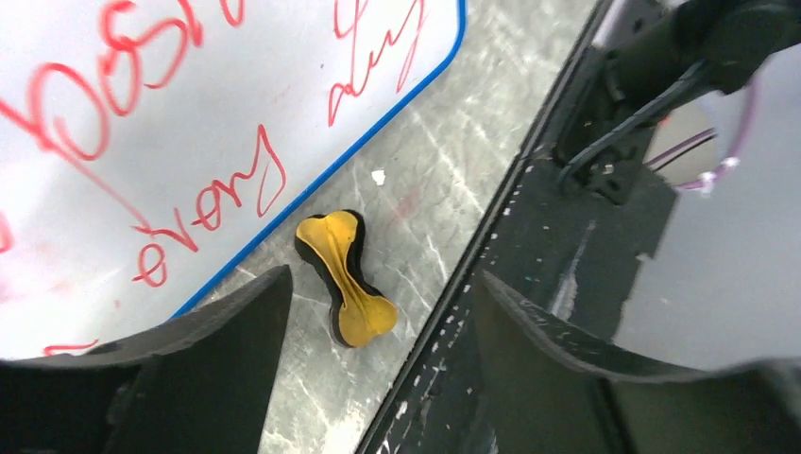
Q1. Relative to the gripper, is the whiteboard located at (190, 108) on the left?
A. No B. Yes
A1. B

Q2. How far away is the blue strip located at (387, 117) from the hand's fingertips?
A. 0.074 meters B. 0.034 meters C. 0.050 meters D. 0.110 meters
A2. D

